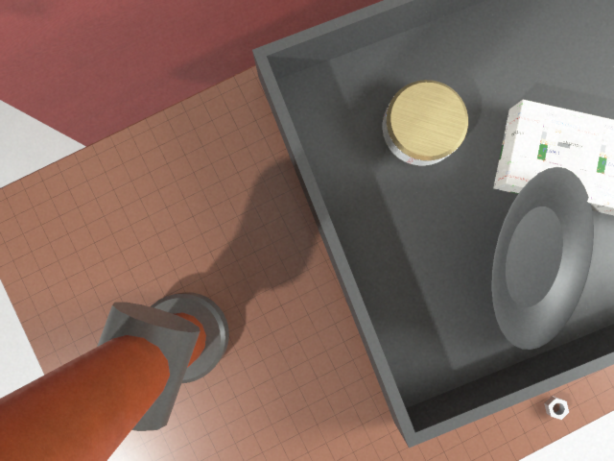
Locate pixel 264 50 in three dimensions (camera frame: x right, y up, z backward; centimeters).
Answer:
(-4.1, 17.2, -49.3)

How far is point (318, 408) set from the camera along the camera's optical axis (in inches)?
21.49

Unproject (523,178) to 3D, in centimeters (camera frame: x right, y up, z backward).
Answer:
(22.1, 5.3, -52.5)

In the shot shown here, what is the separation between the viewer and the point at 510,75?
0.57 metres

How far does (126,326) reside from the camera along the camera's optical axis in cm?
36.0

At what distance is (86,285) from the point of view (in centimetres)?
55.2

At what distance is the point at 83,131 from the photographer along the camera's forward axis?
3.434 feet

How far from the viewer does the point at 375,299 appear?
0.55 metres

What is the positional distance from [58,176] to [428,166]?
1.321 feet

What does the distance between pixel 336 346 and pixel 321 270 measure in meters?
0.08

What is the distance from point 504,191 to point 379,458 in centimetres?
31.5

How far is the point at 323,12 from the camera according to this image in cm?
105.5

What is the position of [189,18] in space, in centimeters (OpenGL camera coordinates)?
(-19.2, 34.5, -84.0)

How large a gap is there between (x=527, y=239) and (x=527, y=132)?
0.12m

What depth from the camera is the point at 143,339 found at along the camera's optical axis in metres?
0.35

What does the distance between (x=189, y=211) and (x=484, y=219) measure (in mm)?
320

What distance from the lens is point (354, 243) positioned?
55.5 centimetres

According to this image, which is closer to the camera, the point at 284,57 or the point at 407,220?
the point at 284,57

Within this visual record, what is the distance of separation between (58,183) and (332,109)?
12.17 inches
